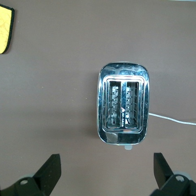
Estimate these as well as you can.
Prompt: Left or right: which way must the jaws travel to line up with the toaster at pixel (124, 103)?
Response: Right.

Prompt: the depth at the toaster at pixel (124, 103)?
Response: 47.6 centimetres.

